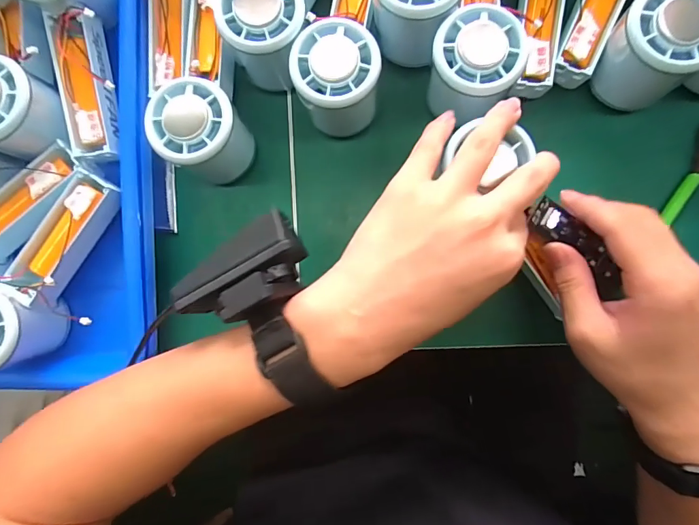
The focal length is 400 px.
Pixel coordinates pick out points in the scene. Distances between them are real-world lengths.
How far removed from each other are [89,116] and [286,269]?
7.67 inches

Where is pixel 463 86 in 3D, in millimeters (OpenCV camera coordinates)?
(71, -109, 246)

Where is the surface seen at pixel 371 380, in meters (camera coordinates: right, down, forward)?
(0.024, 0.122, 0.411)

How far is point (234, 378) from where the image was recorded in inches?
8.14

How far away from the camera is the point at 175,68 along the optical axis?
292 millimetres

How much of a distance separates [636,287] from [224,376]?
22.9 centimetres

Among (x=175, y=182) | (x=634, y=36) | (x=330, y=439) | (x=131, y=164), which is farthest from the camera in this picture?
(x=330, y=439)

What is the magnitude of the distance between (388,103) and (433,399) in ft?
0.925

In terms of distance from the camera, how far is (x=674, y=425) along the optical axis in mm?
234

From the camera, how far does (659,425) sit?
0.775ft

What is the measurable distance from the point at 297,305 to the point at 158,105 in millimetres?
169

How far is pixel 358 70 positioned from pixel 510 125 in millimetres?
101

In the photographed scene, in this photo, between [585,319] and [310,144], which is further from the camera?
[310,144]

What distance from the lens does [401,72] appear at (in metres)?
0.298

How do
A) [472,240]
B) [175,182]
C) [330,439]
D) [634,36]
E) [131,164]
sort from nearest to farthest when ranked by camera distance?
[472,240] < [634,36] < [131,164] < [175,182] < [330,439]

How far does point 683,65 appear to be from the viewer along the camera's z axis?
231 millimetres

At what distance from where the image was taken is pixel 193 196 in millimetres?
326

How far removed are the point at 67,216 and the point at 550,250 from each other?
0.330 metres

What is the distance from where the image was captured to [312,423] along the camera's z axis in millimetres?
392

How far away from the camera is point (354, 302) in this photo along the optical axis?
20.0 cm

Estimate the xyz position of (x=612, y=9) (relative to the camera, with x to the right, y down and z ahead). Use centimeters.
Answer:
(18.0, -17.2, 26.6)

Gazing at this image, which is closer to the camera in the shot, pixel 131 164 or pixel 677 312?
pixel 677 312

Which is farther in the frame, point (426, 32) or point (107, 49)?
point (107, 49)
